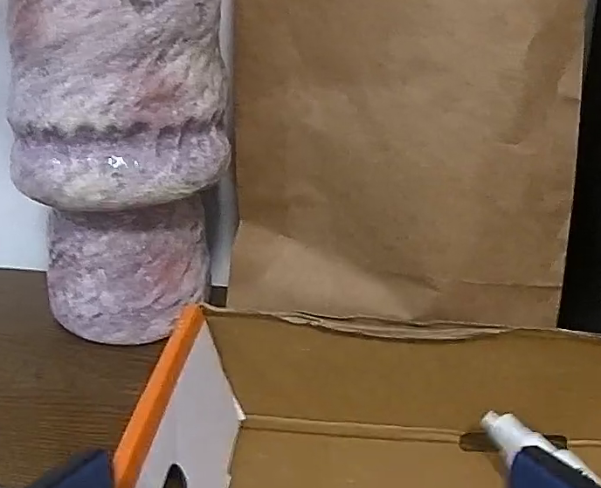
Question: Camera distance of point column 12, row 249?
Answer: 51.6 cm

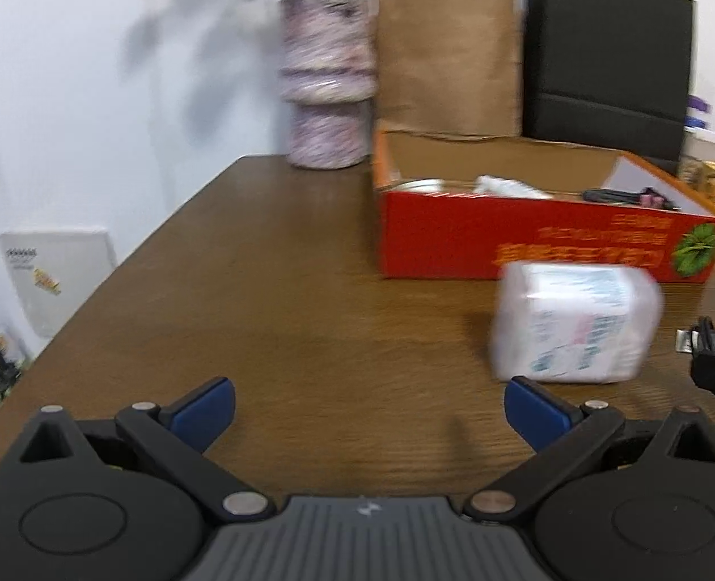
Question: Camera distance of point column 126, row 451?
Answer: 8.4 cm

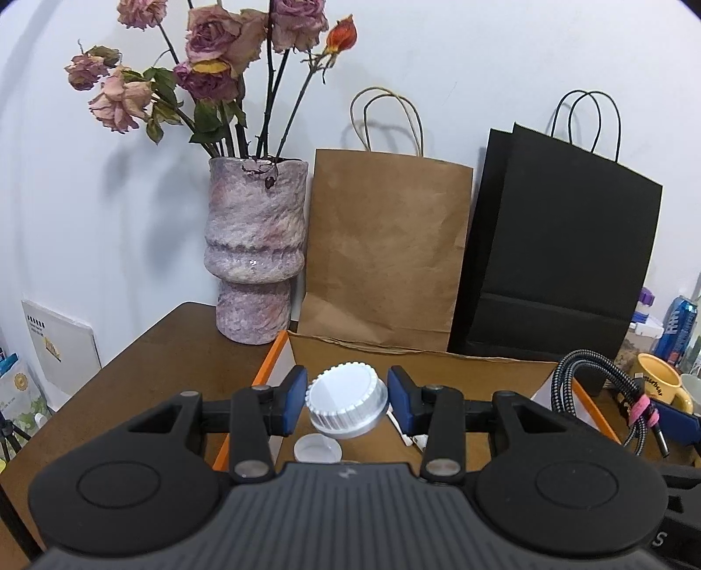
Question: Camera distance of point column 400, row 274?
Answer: 41.1 cm

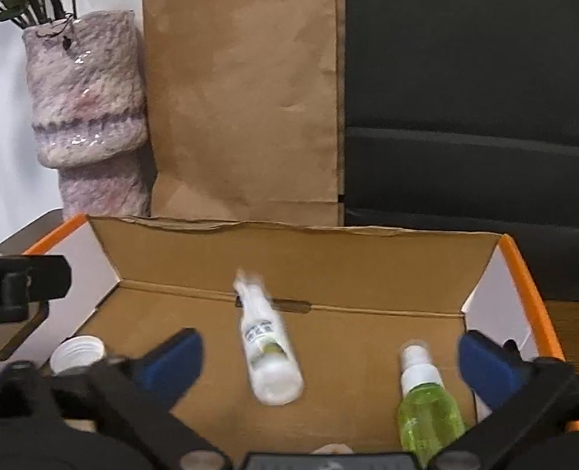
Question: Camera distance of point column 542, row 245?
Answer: 29.7 cm

